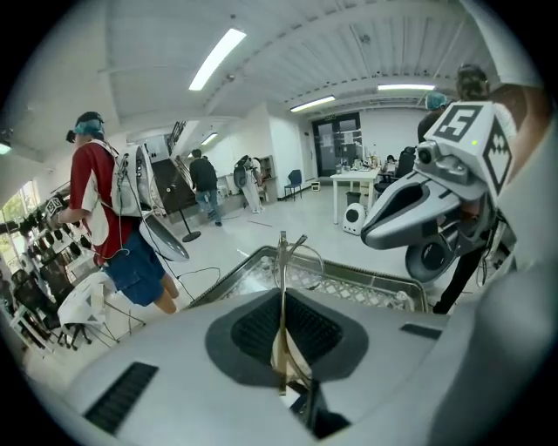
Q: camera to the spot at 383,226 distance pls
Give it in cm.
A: 10.8
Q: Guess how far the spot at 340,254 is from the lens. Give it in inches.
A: 53.7
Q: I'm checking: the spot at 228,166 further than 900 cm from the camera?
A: no
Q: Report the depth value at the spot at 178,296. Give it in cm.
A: 104.9
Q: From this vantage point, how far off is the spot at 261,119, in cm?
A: 287.9
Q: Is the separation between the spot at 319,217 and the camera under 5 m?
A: yes
